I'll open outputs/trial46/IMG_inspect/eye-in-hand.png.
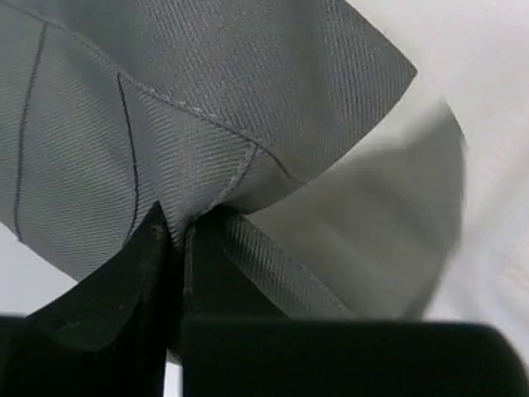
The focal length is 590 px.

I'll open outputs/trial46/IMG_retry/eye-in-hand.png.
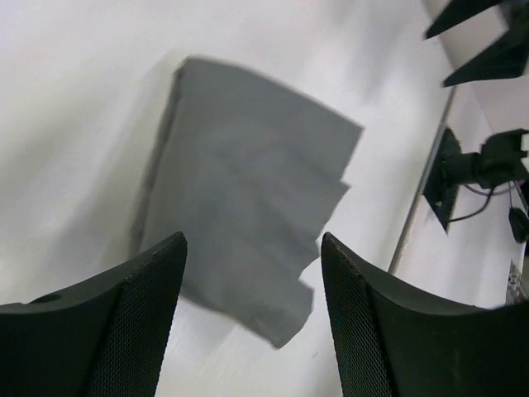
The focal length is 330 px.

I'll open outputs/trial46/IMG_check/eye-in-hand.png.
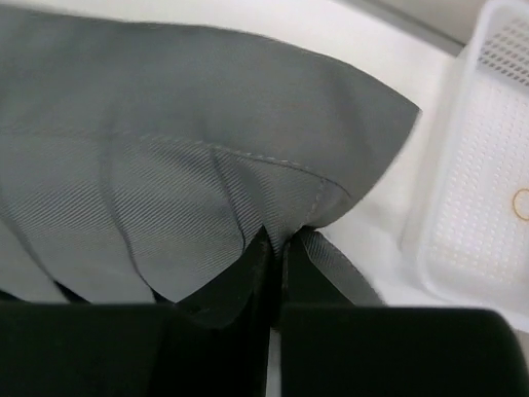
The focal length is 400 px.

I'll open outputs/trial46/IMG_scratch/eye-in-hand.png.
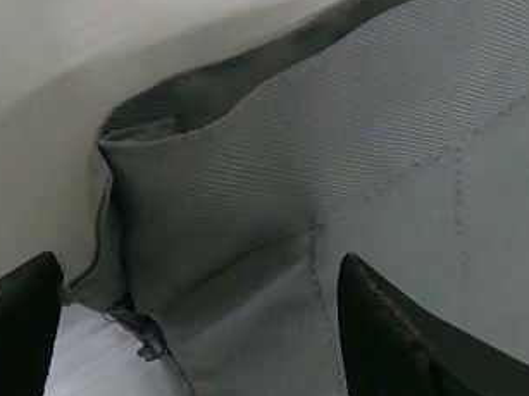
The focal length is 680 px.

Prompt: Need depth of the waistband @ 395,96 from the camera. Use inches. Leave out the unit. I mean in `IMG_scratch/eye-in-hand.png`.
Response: 6

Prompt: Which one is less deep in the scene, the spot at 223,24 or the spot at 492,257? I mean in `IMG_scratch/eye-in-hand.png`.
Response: spot at 223,24

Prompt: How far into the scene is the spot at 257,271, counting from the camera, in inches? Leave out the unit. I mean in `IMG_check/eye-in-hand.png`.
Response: 4

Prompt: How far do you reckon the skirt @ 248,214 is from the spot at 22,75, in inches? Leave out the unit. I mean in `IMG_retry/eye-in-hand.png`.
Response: 8

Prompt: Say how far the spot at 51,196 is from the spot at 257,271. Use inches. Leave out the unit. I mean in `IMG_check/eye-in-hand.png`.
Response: 4

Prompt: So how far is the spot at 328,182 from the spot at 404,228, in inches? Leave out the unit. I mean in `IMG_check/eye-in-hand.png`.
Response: 16

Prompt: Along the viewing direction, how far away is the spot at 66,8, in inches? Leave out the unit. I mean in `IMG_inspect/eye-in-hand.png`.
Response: 6

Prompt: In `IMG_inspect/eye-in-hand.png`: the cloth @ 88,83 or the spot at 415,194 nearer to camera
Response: cloth @ 88,83

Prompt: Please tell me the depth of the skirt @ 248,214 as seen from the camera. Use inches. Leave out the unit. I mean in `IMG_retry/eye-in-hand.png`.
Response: 12

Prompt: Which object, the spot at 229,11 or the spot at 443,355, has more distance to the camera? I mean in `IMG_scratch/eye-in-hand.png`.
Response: spot at 229,11

